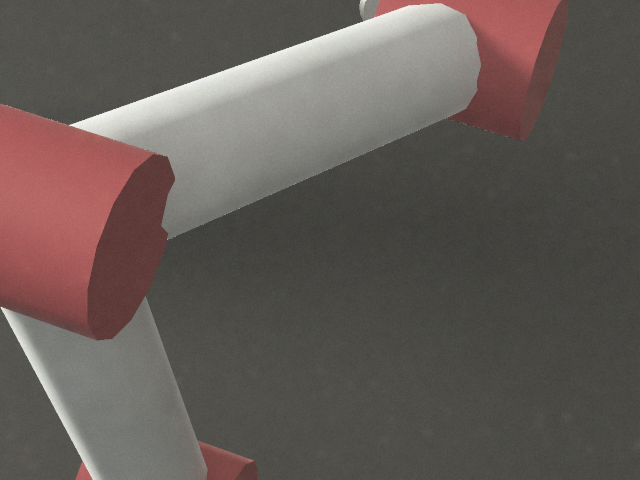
the point at (258, 102) depth (from camera)	49.7 cm
measured distance the point at (137, 330) to the point at (450, 112)	13.6 cm
the point at (347, 177) camera range	88.5 cm
the point at (305, 104) to the point at (258, 102) straight line	1.7 cm
